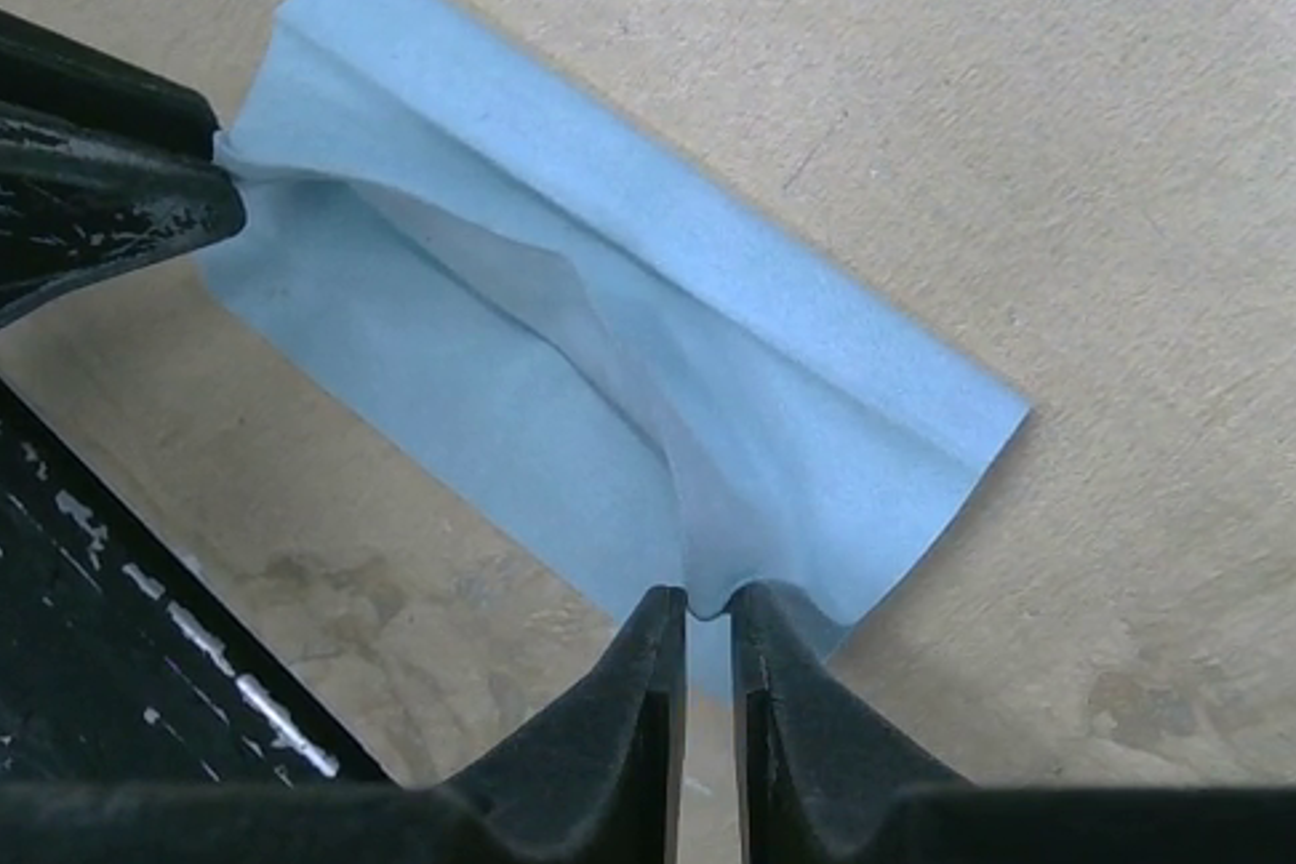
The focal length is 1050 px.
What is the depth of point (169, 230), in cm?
15.3
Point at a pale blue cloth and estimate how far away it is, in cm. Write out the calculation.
Position in the image: (654, 388)
Edges: (246, 105), (907, 569)
Apparent span = √((907 - 246)² + (569 - 105)²) = 808 px
Actual span ≈ 14.0 cm
Distance from the camera = focal length × actual span / apparent span = 1050 × 14.0 / 808 = 18.2 cm
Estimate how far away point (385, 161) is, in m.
0.178
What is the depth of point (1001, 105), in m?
0.154
